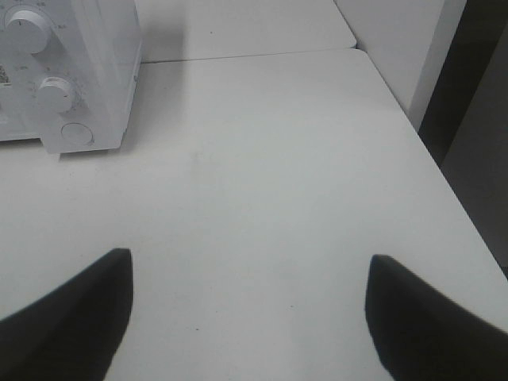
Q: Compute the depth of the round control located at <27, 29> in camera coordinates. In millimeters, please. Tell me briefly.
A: It's 384 millimeters away.
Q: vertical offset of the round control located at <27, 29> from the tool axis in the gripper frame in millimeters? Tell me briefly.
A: That's 67 millimeters up, gripper frame.
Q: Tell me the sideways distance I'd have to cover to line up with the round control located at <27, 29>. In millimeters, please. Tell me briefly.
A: About 211 millimeters left, I think.
